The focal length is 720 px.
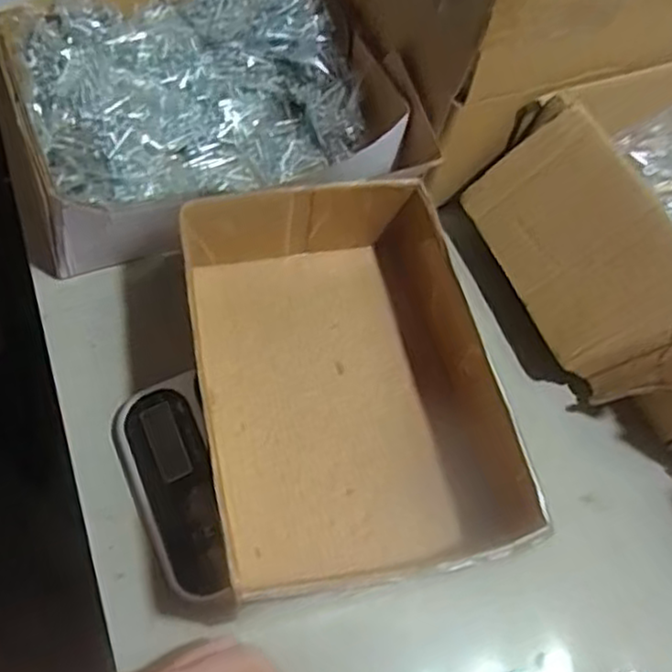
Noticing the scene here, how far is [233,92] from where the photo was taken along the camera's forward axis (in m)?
0.619

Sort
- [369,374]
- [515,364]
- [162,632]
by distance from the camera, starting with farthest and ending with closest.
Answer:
[515,364], [369,374], [162,632]

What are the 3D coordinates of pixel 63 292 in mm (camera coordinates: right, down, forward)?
(-212, -34, 549)

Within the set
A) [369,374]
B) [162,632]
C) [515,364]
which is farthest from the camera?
[515,364]

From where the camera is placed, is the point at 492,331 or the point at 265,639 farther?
the point at 492,331

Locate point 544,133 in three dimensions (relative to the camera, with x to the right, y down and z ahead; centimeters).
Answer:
(15.8, -15.5, 55.0)

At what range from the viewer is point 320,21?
58.6 cm

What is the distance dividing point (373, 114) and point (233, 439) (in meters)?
0.312

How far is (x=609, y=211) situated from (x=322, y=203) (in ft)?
0.674

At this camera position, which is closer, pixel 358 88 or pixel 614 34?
pixel 614 34

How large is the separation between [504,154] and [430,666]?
367 mm

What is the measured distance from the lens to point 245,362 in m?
0.496

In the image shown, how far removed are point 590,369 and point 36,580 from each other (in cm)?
104.9

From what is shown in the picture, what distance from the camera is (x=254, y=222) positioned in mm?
498

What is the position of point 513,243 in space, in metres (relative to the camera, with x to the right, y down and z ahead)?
(0.137, -0.072, 0.568)

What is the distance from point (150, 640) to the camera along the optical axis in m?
0.447

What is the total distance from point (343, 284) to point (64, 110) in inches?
9.66

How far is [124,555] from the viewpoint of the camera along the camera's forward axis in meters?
0.465

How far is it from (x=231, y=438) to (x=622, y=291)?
0.285 m

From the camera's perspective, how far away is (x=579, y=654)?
1.569 feet

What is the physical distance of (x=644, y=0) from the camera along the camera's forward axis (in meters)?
0.508

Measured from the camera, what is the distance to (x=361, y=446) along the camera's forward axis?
18.89 inches

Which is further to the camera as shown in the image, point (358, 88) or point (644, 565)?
point (358, 88)
